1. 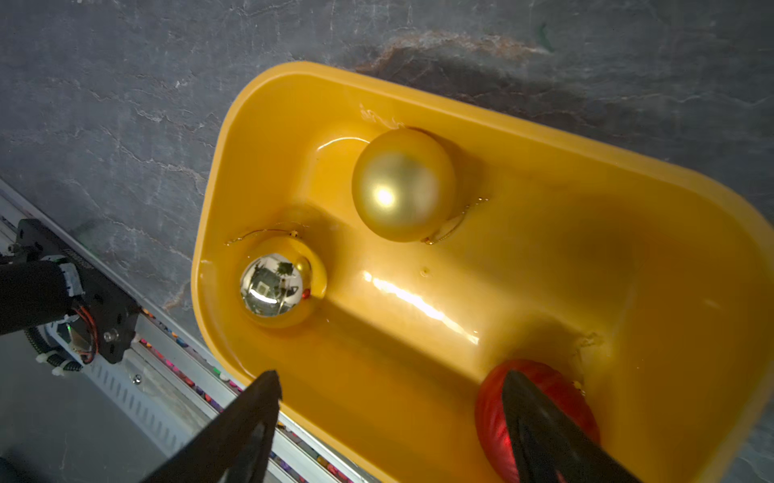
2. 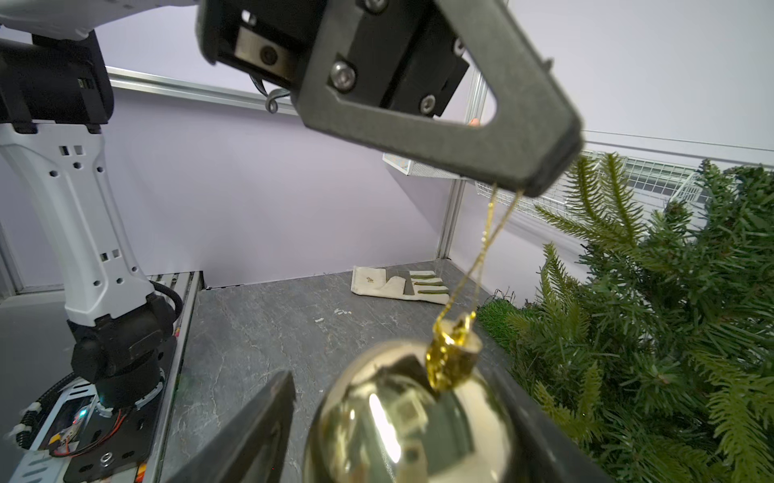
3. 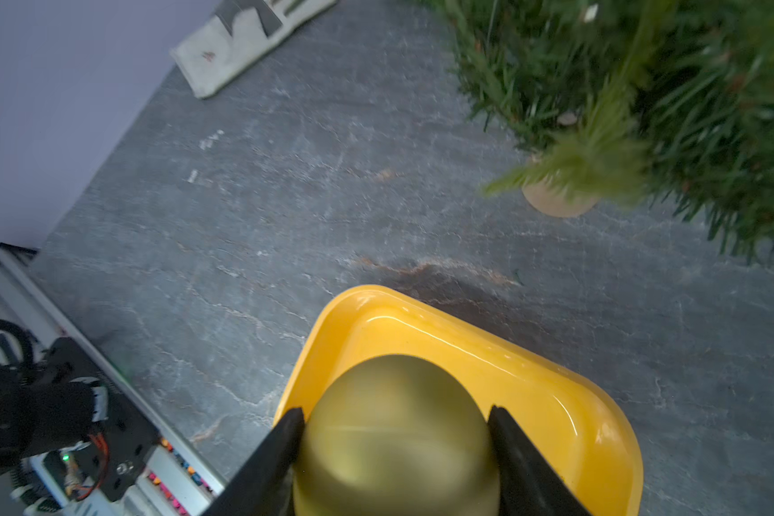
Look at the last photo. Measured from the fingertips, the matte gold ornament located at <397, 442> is 2.6 cm away.
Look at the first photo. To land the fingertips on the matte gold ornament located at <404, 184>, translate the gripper 0.7 cm to the right, 4.8 cm up and 7.0 cm forward.
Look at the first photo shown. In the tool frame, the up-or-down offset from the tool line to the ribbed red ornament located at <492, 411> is 5.2 cm down.
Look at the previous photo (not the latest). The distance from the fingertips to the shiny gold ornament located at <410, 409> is 2.9 cm.
